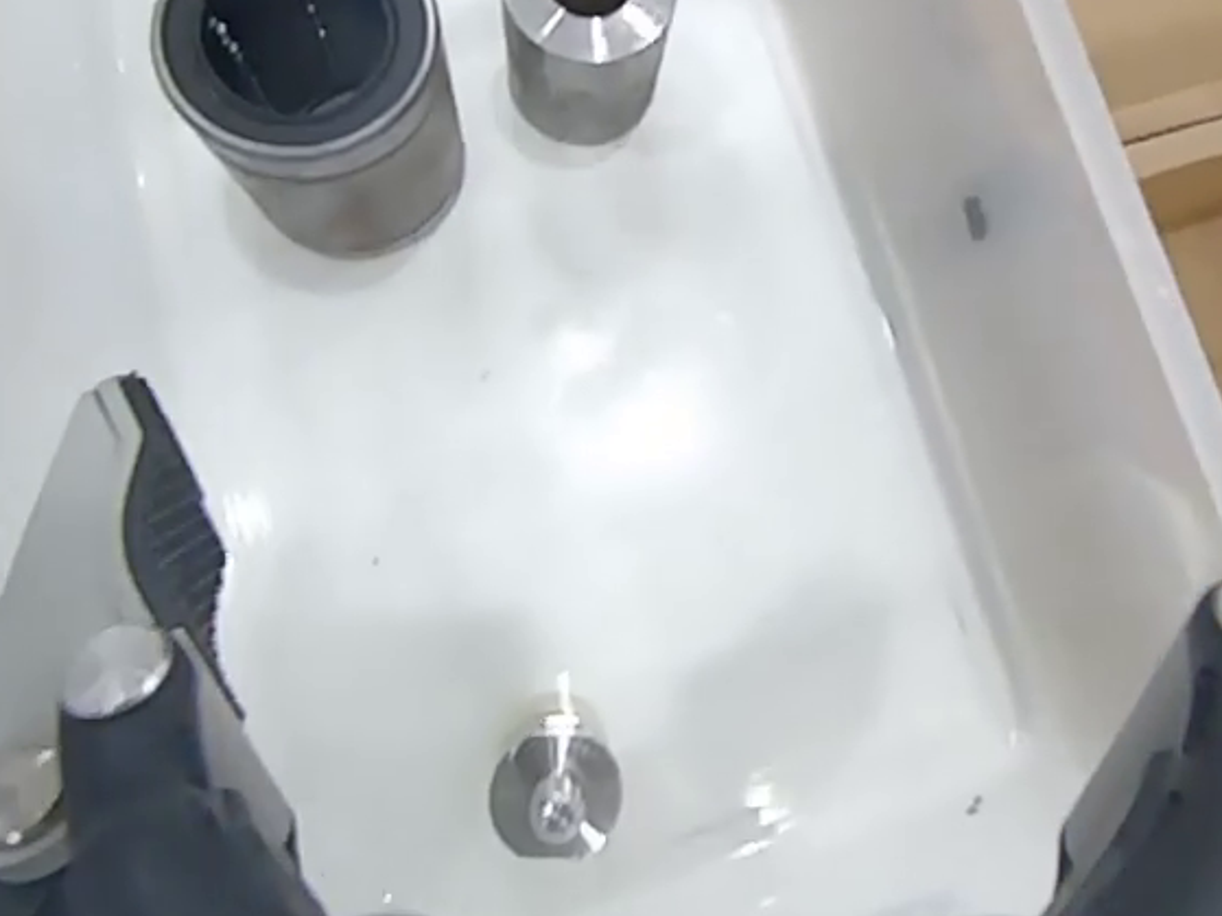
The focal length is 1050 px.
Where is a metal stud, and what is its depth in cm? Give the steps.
Location: (560, 790)
Opposite edges: (512, 746), (606, 840)
Span in pixels = sqrt((606 - 512)**2 + (840 - 746)**2) = 133 px
True span ~ 3.0 cm
Distance = focal length * true span / span in pixels = 1050 * 3.0 / 133 = 23.7 cm
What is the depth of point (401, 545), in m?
0.24
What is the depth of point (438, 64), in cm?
19.8
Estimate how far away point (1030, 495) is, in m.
0.23
